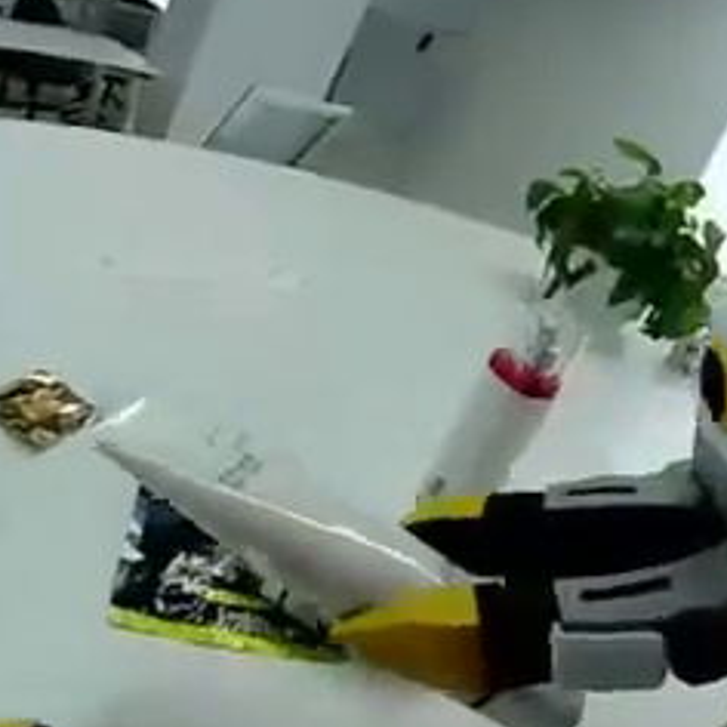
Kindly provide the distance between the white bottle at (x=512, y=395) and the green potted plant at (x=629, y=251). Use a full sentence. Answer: distance from the white bottle at (x=512, y=395) to the green potted plant at (x=629, y=251) is roughly 74.2 centimeters
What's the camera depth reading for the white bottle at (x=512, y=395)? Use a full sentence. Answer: The camera sees the white bottle at (x=512, y=395) at a depth of 36.7 centimeters.
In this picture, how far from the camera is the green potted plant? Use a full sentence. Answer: The green potted plant lies at roughly 99.3 centimeters from the camera.
